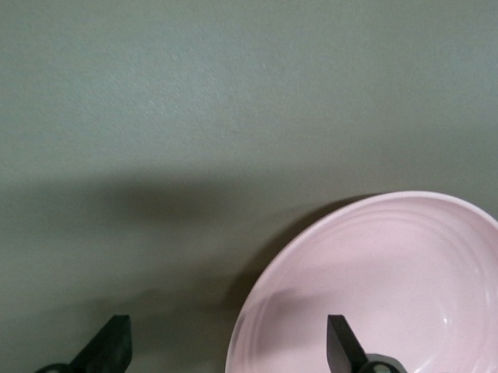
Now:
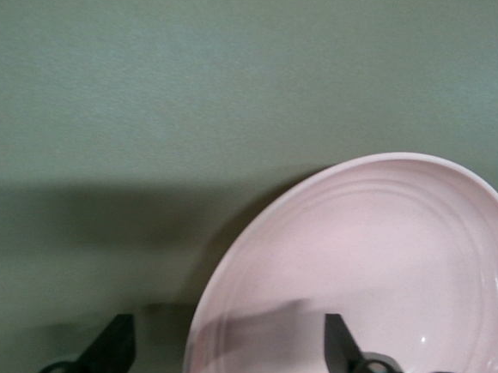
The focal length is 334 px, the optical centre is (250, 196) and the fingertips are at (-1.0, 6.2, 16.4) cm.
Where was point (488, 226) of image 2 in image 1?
[491, 251]
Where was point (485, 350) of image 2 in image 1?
[489, 355]
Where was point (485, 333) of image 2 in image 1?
[489, 340]
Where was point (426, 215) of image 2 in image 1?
[436, 240]
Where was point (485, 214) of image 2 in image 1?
[489, 242]
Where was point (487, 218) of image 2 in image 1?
[491, 244]
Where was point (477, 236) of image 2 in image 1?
[482, 259]
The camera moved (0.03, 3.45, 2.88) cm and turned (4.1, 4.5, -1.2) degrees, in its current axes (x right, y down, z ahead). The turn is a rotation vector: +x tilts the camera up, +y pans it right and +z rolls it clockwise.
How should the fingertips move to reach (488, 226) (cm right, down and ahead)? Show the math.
In image 1: (491, 251)
Lens distortion: small
Without the rotation = (491, 251) rotated by (-4.1, -4.5, 1.2) degrees = (455, 277)
Disparity in y = 277 − 226 = 51 px
Pixels from centre = 277 − 196 = 81 px
Depth = (focal length × move down − pixels from centre × move ahead) / disparity = (334 × 3.45 − 81 × 2.88) / 51 = (1152.3 − 233.28) / 51 = 919.02 / 51 = 18.0 cm
Right of the camera ≈ 13.0 cm
Down from the camera ≈ 1.6 cm
From the fingertips = (right, down, depth) − fingertips = (13.0, 1.6, 18.0) − (-1.0, 6.2, 16.4) = (14.0, -4.6, 1.6) cm
Between the fingers? no
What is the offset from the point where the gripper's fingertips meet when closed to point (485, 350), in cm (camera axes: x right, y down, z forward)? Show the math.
In image 1: (489, 355)
Lens distortion: small
Without the rotation = (489, 355) rotated by (-4.1, -4.5, 1.2) degrees = (456, 381)
Disparity in y = 381 − 350 = 31 px
Pixels from centre = 381 − 196 = 185 px
Depth = (focal length × move down − pixels from centre × move ahead) / disparity = (334 × 3.45 − 185 × 2.88) / 31 = (1152.3 − 532.8) / 31 = 619.5 / 31 = 20.0 cm
Right of the camera ≈ 14.3 cm
Down from the camera ≈ 9.3 cm
From the fingertips = (right, down, depth) − fingertips = (14.3, 9.3, 20.0) − (-1.0, 6.2, 16.4) = (15.3, 3.1, 3.6) cm
Between the fingers? no
